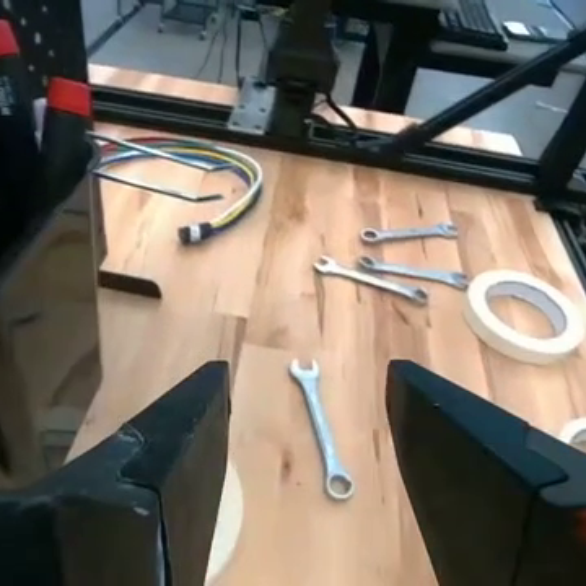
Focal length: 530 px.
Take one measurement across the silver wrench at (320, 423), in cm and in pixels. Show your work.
Physical size ≈ 10.9 cm
Edges: (305, 370), (343, 498)
Size in pixels = √((343 - 305)² + (498 - 370)²) = 134 px
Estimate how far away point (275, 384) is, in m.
0.442
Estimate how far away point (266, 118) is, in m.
0.735
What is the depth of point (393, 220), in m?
0.635
